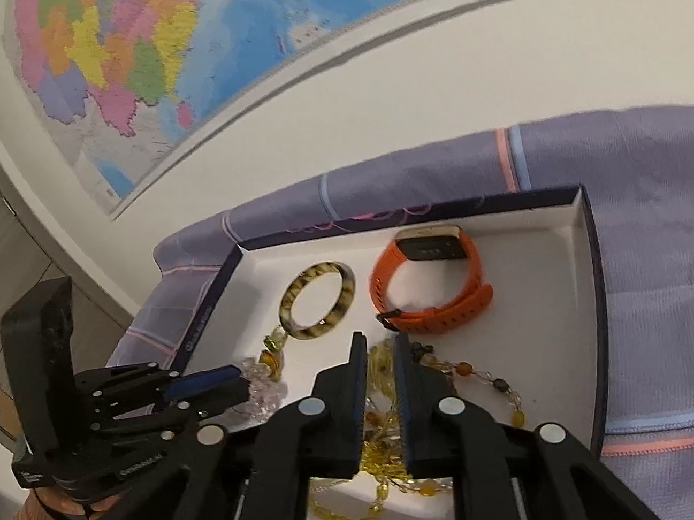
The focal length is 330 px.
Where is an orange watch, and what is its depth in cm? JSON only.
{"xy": [431, 242], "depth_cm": 18.9}
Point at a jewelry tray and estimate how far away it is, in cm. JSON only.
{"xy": [540, 336], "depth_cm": 14.1}
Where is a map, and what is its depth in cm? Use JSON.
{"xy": [219, 0], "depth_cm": 18.4}
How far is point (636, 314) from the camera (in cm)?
12.4
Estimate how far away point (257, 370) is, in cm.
20.1
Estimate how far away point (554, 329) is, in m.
0.139
